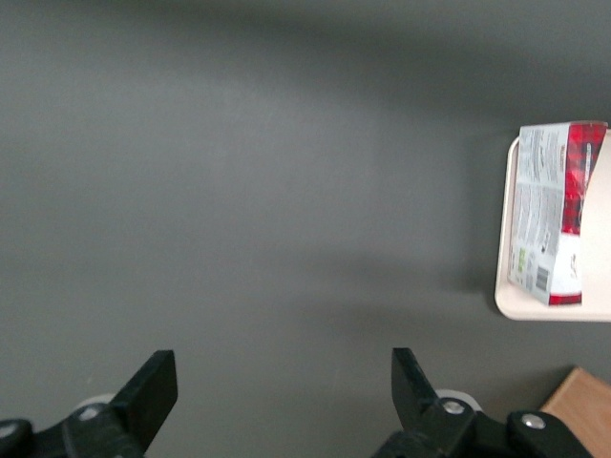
Report the depth value at the spot at [525, 169].

483 mm.

Looking at this photo, what's the depth of the spot at [324, 100]?

501 mm.

Does the spot at [34, 399] or the box located at [551, 215] sit farther from the camera?

The spot at [34, 399].

Quick one: the spot at [393, 411] or the spot at [506, 75], which is farther out from the camera?

The spot at [393, 411].

How far is the spot at [153, 186] from where the picture was taken?

525 mm.

How far would I have to move to get from the spot at [153, 186] to the box located at [551, 215] in a straight line?

519 mm.

depth of the spot at [108, 188]

528 mm.

Kindly provide the distance between the spot at [506, 75] and the spot at [108, 188].

570 mm.

